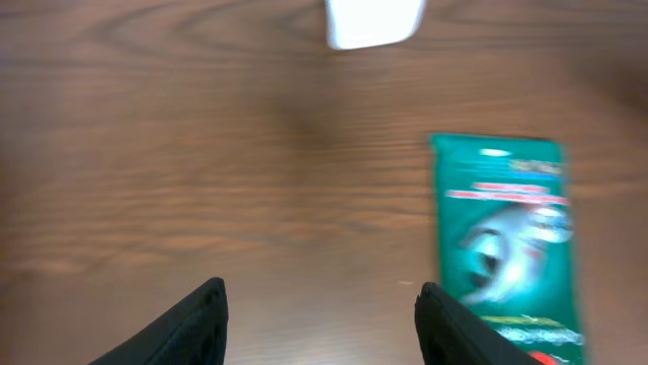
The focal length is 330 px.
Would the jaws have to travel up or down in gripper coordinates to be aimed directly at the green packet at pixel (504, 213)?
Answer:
It's down in the gripper's frame.
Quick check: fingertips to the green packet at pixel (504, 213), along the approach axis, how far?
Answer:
About 20.7 cm, forward only.
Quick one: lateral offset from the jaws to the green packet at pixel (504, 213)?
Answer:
That's 17.6 cm to the right.
